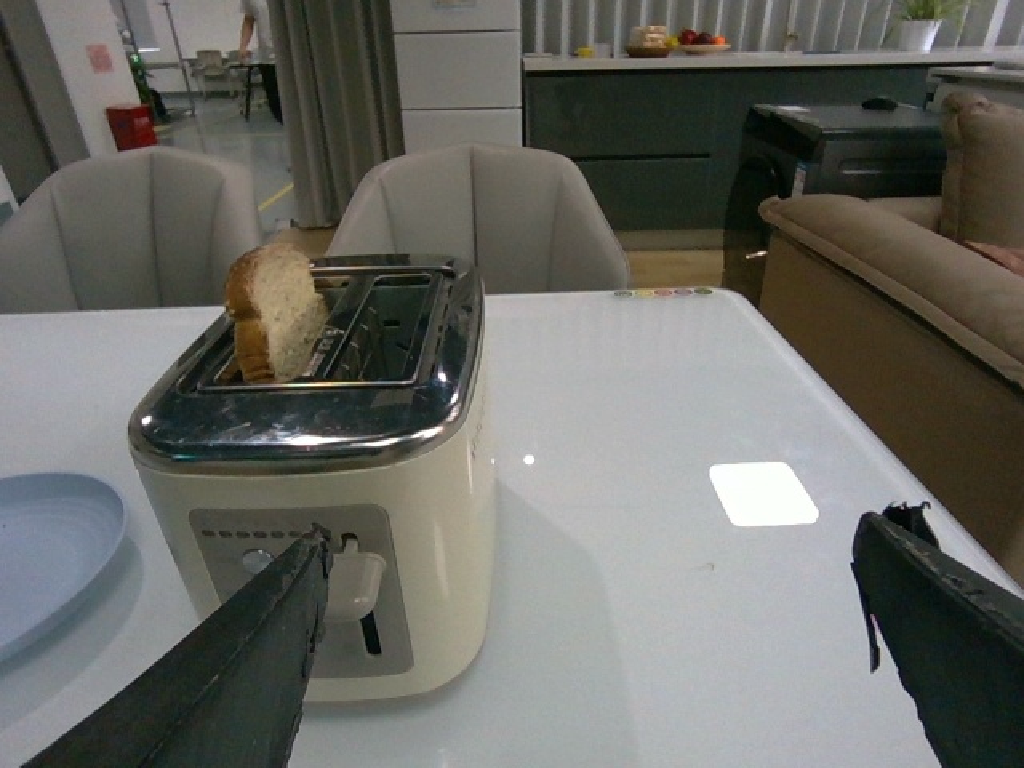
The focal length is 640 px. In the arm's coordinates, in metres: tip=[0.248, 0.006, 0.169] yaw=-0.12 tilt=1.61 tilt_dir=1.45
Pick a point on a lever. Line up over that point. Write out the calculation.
Lever: at (354, 576)
Going straight down, the gripper lands: below the image
Gap right in the image: about -0.077 m
Gap up in the image: about 0.114 m
Image right, in the arm's axes = (cos(yaw), sin(yaw)) = (cos(-0.12), sin(-0.12)) = (0.993, -0.120)
Image up, in the arm's axes = (-sin(yaw), cos(yaw)) = (0.120, 0.993)
Move = gap right * image right + gap up * image up = -0.077 * (0.993, -0.120) + 0.114 * (0.120, 0.993) = (-0.063, 0.122) m
Goal = tip + move = (0.248, 0.006) + (-0.063, 0.122) = (0.185, 0.128) m
Distance to move = sqrt((-0.063)^2 + 0.122^2) = 0.137 m
Lined up already (within 0.02 m)? 0.137 >= 0.02, so no
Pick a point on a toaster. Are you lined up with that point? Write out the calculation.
Toaster: at (320, 464)
Going straight down, the gripper lands: below the image
Gap right in the image: about -0.087 m
Gap up in the image: about 0.130 m
Image right, in the arm's axes = (cos(yaw), sin(yaw)) = (cos(-0.12), sin(-0.12)) = (0.993, -0.120)
Image up, in the arm's axes = (-sin(yaw), cos(yaw)) = (0.120, 0.993)
Move = gap right * image right + gap up * image up = -0.087 * (0.993, -0.120) + 0.130 * (0.120, 0.993) = (-0.071, 0.140) m
Goal = tip + move = (0.248, 0.006) + (-0.071, 0.140) = (0.177, 0.146) m
Distance to move = sqrt((-0.071)^2 + 0.140^2) = 0.157 m
Lined up (within 0.02 m)? 0.157 >= 0.02, so no
